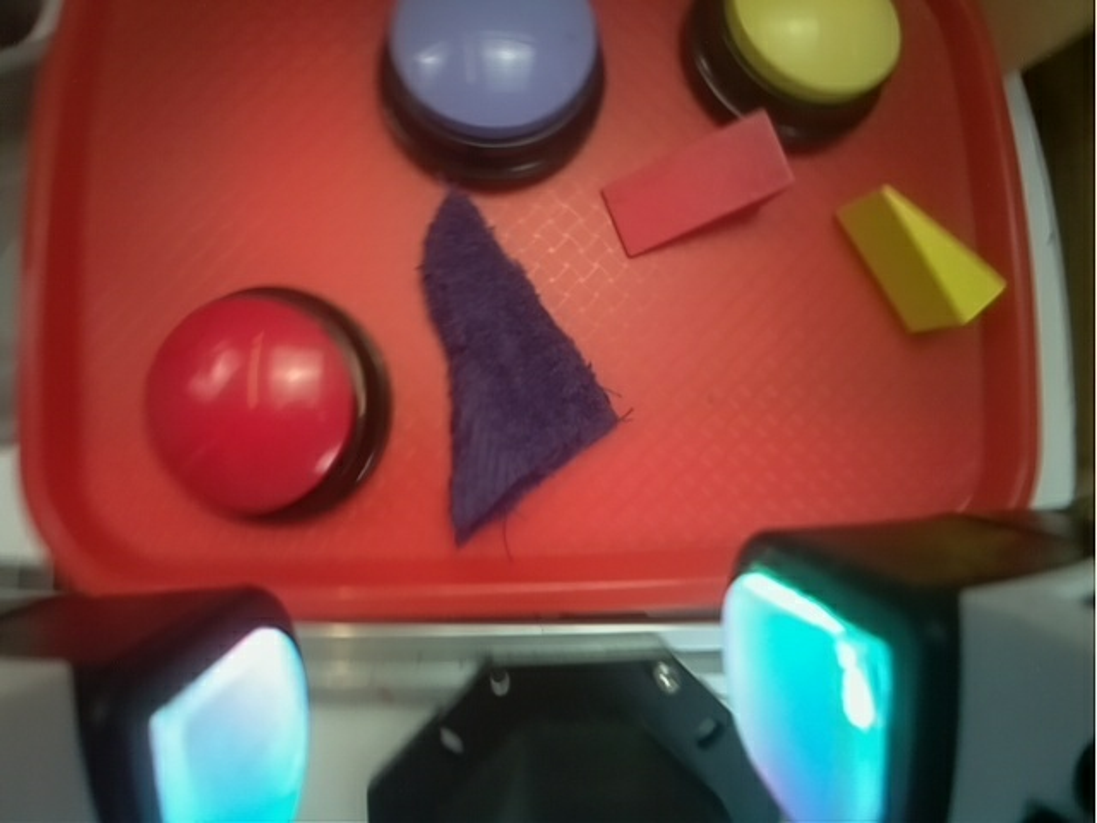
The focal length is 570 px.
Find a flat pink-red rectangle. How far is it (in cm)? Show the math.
Position in the image: (698, 182)
Edge pixels: (615, 227), (781, 144)
Apparent span = √((781 − 615)² + (227 − 144)²) = 186 px
Physical span ≈ 6.7 cm
Distance = focal length × physical span / apparent span = 570 × 6.7 / 186 = 20.5 cm
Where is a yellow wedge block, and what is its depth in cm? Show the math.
Position in the image: (917, 261)
Edge pixels: (854, 203), (971, 319)
Apparent span = √((971 − 854)² + (319 − 203)²) = 165 px
Physical span ≈ 6.2 cm
Distance = focal length × physical span / apparent span = 570 × 6.2 / 165 = 21.4 cm
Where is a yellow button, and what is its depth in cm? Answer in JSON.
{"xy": [809, 48], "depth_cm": 19.3}
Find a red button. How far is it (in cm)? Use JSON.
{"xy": [254, 403], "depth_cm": 17.9}
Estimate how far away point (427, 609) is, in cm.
20.9
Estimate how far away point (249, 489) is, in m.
0.185
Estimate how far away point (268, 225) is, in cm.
21.4
